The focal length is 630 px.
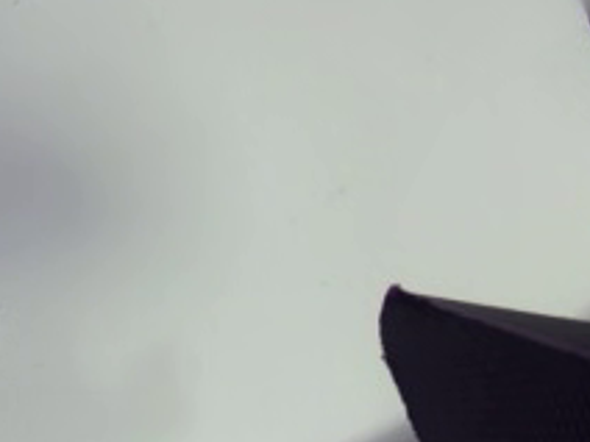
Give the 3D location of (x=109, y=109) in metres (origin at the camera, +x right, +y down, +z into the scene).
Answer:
(-0.067, -0.040, 0.219)

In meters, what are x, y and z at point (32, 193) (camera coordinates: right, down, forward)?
(-0.089, -0.008, 0.203)

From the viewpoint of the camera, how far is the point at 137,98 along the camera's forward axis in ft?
0.736

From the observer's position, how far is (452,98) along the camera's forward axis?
0.916ft

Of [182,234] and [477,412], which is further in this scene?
[182,234]

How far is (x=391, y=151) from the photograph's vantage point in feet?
0.853

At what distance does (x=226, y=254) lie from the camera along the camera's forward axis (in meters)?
0.225

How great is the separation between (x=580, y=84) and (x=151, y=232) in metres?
0.243

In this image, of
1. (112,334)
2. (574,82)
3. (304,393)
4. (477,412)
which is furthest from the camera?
(574,82)

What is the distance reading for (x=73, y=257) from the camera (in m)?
0.204

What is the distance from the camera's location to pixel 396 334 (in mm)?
101

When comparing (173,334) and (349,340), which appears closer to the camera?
(173,334)

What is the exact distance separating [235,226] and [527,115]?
16.1 cm

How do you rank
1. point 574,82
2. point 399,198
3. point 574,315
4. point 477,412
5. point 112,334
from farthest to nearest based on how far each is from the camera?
1. point 574,82
2. point 574,315
3. point 399,198
4. point 112,334
5. point 477,412

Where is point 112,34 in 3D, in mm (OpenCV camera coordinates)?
(-69, -71, 226)

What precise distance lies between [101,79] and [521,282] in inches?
7.77

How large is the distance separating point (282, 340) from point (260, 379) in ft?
0.053

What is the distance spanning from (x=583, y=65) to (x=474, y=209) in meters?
0.128

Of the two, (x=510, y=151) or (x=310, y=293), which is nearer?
(x=310, y=293)

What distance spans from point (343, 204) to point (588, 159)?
0.150 metres

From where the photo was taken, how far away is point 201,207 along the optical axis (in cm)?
22.5

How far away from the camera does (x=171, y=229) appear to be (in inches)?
8.61

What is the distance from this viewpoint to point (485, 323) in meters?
0.076
